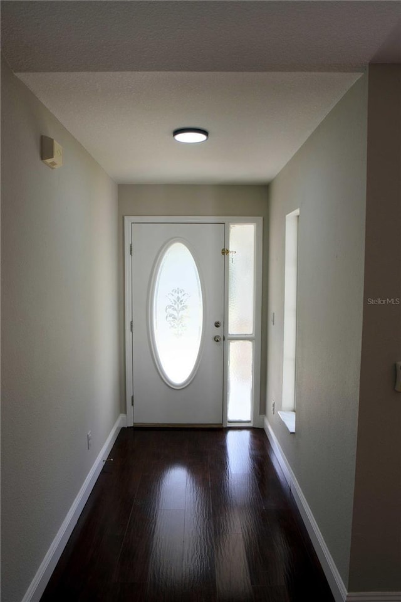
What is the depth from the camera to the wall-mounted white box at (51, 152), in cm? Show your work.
Edge pixels: (51, 137), (51, 168)
Real size parallel to the image plane ≈ 14.2 cm
Size in pixels = 168 − 137 = 31 px
Focal length ≈ 420 px
Distance from the camera = focal length × real size / size in pixels = 420 × 14.2 / 31 = 192.4 cm
